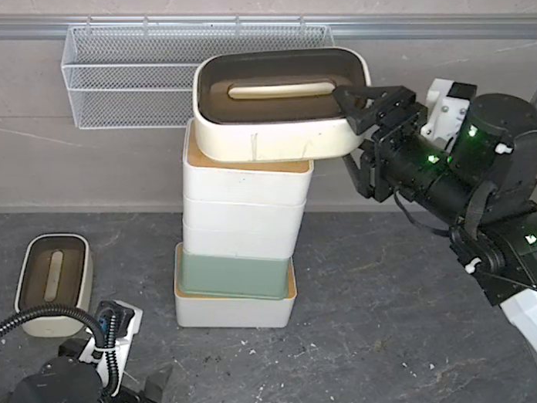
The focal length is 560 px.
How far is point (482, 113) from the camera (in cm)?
47.6
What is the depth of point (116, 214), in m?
1.236
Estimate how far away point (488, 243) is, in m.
0.484
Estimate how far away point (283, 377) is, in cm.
98.0
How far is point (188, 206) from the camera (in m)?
0.823
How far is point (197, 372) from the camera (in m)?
0.981
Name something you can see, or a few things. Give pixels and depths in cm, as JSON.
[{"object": "white box grey-blue lid", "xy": [209, 228], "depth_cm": 84.8}, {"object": "bamboo-lid tissue box front", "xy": [268, 229], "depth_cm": 84.0}, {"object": "green square tissue box", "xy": [264, 277], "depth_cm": 92.7}, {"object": "large white bamboo-lid tissue box", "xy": [192, 309], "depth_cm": 99.6}]
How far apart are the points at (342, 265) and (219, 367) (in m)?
0.345
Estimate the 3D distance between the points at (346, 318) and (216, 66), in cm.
58.6
